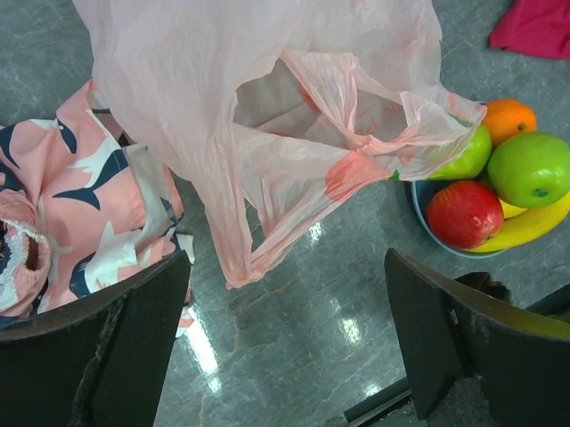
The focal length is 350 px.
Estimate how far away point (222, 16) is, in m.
0.21
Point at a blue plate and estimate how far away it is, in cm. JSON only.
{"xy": [424, 190], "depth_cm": 42.6}
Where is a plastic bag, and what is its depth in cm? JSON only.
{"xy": [353, 92], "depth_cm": 33.8}
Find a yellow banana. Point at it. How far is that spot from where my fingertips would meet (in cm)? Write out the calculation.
Where the fingertips would meet: pixel (286, 258), depth ≈ 14.9 cm
Yellow banana: pixel (521, 229), depth ≈ 43.0 cm
Forward = object depth - fingertip depth = 43.0 - 14.9 = 28.1 cm
Right of the fingertips ≈ 28.9 cm
Down from the fingertips ≈ -0.1 cm
Distance = √(forward² + right² + down²) = √(28.1² + 28.9² + (-0.1)²) = 40.3 cm
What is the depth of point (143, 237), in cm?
31.7
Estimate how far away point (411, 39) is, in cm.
38.2
